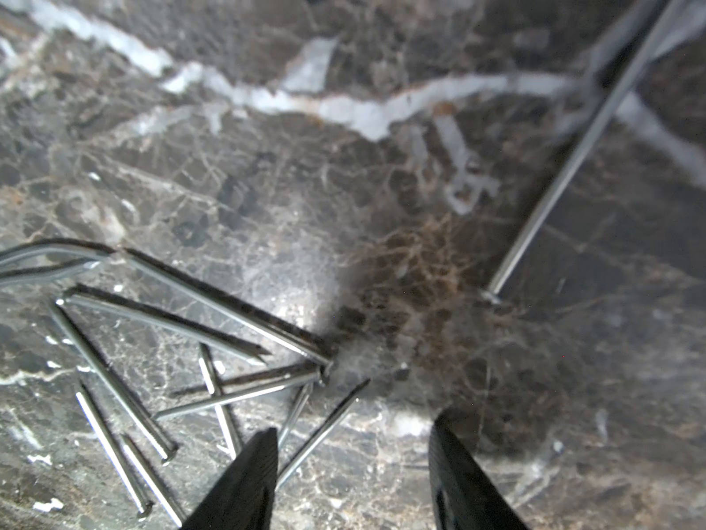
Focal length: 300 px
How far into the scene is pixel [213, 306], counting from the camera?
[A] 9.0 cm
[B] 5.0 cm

A

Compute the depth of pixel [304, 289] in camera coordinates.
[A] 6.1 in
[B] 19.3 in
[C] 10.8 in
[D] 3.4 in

D

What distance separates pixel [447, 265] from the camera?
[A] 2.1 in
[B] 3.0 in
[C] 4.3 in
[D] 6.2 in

B

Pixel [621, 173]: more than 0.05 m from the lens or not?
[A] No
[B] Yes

B

